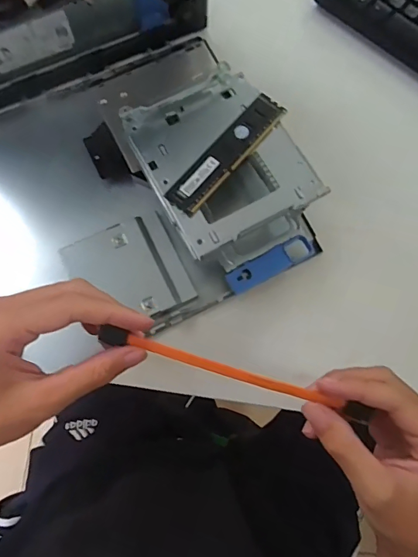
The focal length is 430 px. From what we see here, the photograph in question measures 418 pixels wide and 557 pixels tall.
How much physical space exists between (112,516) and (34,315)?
23.2cm

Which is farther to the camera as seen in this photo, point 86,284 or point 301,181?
point 301,181

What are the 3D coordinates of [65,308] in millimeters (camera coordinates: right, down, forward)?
(-85, 18, 252)

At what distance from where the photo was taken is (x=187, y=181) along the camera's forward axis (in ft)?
1.191

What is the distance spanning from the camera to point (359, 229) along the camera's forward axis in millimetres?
539

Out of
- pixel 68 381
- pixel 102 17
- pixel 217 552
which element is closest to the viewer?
pixel 68 381

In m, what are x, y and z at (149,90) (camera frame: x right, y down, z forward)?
(-0.060, -0.190, 0.430)

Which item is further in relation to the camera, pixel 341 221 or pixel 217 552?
pixel 341 221

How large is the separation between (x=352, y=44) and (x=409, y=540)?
1.562ft

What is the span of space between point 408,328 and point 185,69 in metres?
0.396

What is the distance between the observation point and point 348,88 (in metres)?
0.497

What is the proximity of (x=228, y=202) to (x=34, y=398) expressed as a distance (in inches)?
9.88

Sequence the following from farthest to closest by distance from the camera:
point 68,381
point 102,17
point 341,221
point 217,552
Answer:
point 341,221
point 102,17
point 217,552
point 68,381

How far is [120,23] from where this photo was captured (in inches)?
16.96

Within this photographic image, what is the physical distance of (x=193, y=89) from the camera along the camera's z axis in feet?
1.283

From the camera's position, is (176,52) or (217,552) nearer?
(217,552)

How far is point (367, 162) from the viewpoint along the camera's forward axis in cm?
52.1

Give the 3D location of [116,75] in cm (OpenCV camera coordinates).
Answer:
(-9.5, -20.7, 43.3)

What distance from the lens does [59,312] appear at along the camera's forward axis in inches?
9.83

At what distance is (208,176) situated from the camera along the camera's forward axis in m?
0.364

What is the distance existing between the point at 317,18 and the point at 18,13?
1.012 feet

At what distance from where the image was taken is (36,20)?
382 millimetres

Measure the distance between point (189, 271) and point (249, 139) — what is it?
0.129 m
